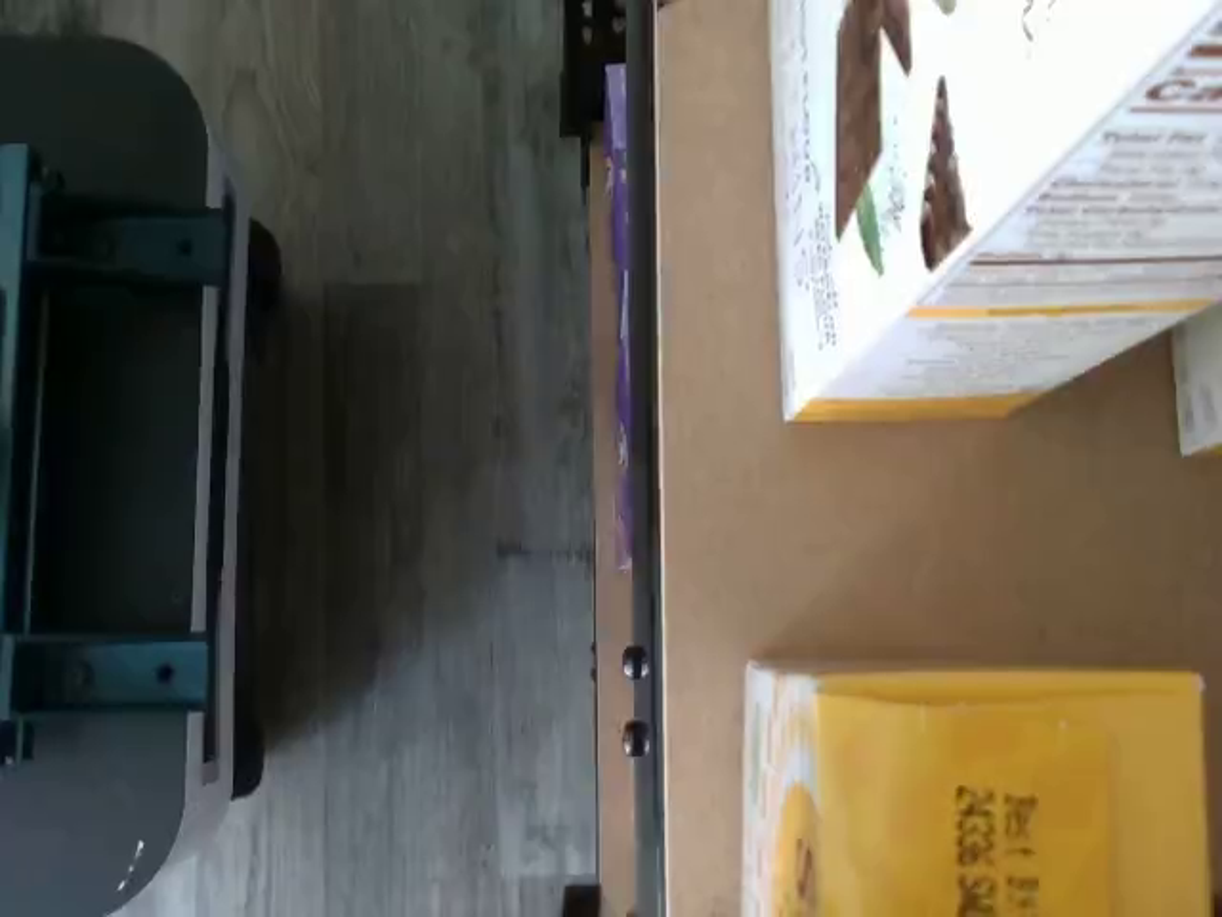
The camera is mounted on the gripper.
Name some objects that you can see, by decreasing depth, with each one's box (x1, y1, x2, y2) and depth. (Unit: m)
purple flat package: [603, 65, 632, 569]; 0.758 m
dark gray cart: [0, 38, 279, 917]; 0.643 m
white tea box: [771, 0, 1222, 420]; 0.141 m

